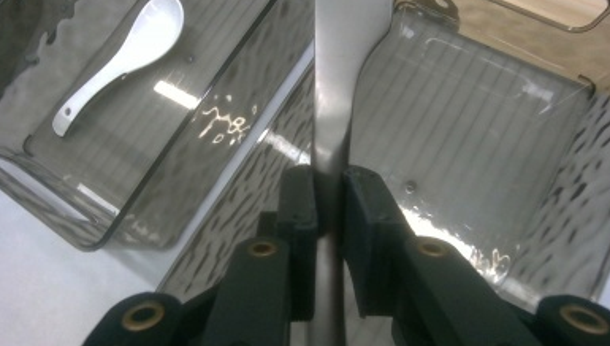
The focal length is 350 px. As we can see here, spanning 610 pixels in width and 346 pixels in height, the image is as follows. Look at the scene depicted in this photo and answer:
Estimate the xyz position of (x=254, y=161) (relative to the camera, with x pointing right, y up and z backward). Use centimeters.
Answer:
(-2.5, 0.6, -17.0)

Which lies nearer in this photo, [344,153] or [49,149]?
[344,153]

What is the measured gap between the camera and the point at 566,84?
0.787ft

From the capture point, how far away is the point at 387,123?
24.2cm

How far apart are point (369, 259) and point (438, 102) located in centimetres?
20.1

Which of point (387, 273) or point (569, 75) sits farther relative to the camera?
point (569, 75)

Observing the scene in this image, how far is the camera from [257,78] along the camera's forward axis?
216mm

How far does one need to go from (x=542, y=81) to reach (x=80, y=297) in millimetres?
352

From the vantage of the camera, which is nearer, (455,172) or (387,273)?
(387,273)

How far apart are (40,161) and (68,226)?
12.3 cm

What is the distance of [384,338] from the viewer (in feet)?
0.690

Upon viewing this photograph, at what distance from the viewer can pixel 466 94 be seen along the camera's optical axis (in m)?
0.243

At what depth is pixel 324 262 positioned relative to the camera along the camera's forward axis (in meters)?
0.091

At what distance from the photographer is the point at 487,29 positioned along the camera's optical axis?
244mm

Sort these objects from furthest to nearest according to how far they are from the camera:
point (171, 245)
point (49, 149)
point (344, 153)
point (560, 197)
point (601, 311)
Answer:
point (49, 149)
point (171, 245)
point (560, 197)
point (344, 153)
point (601, 311)

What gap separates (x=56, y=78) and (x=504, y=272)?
13.41 inches

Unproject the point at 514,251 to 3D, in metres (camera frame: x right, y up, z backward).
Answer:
(0.130, -0.049, -0.216)

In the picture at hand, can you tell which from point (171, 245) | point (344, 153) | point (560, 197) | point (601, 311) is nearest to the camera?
point (601, 311)

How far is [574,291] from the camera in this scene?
0.148 meters

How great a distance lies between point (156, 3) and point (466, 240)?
27.5 cm

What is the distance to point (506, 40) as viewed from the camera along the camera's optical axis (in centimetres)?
24.3

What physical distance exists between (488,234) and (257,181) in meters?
0.150

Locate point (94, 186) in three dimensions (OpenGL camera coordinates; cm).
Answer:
(-15.4, -1.0, -24.7)
